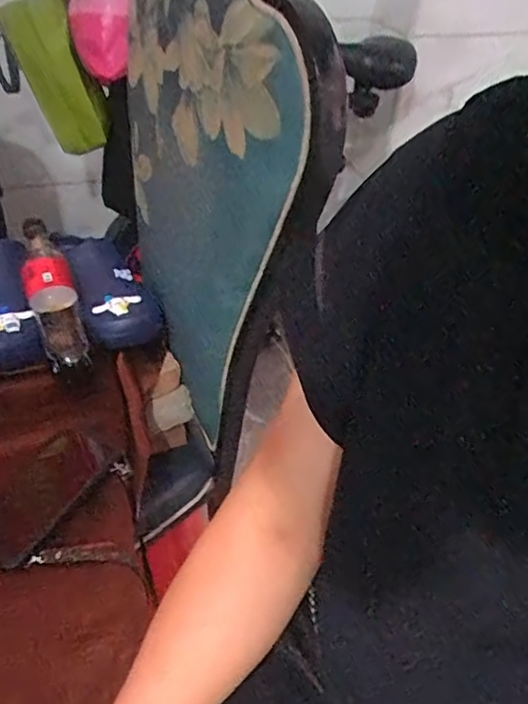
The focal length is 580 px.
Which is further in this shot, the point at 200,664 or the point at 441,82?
the point at 441,82

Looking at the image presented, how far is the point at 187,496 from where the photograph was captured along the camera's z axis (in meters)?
0.843

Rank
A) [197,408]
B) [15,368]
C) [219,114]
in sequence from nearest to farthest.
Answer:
[219,114] → [15,368] → [197,408]

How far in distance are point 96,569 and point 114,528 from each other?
0.254 ft

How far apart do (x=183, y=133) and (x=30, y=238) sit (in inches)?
11.30

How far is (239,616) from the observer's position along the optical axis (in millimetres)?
379

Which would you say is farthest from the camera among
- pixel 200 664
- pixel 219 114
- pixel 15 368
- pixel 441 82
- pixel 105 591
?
pixel 441 82

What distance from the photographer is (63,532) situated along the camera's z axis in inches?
22.27

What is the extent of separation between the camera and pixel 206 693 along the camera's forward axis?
37.2 cm

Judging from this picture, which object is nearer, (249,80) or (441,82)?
(249,80)

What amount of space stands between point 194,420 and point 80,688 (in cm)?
42.8

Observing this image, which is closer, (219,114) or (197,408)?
(219,114)

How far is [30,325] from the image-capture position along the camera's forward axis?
0.752 metres

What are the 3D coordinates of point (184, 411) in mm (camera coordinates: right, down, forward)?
(-117, 88, 840)

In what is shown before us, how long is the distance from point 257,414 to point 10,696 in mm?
421

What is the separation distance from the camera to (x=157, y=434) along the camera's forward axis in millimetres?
819

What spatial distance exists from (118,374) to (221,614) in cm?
45.4

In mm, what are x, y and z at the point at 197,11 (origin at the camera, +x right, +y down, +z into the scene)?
(-65, -326, 570)

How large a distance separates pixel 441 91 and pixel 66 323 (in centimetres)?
127.0

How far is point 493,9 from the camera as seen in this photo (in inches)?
60.41

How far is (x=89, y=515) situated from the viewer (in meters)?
0.584

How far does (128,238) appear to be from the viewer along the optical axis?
0.884 m

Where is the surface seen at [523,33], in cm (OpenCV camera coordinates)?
(66.5, -81.8, 158.6)
